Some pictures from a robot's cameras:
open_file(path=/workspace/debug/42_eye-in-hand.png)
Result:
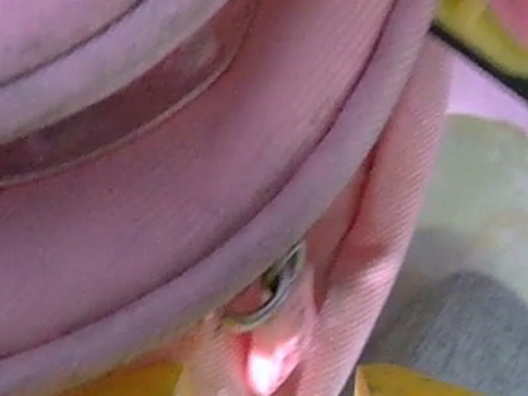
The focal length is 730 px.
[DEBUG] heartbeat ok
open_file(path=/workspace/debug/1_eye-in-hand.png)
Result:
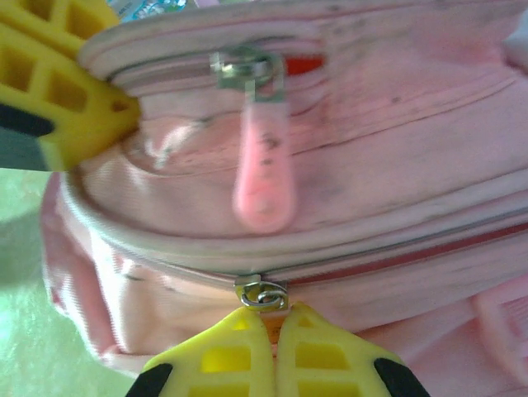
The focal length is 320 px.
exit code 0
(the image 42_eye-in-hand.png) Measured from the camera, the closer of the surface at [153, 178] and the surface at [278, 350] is the surface at [153, 178].
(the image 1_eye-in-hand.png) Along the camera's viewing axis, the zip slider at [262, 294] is 3 inches out.
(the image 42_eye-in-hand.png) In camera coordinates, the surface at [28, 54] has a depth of 3 inches.
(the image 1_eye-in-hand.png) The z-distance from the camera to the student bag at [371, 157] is 3 inches.
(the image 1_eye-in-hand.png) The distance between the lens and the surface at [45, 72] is 3 inches.
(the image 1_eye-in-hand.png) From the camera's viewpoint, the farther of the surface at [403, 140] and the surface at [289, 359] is the surface at [403, 140].
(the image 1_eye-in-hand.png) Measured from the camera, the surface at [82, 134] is 4 inches away.
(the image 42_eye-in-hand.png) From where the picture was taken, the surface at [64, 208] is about 3 inches away.
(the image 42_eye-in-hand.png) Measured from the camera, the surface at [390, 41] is 3 inches away.
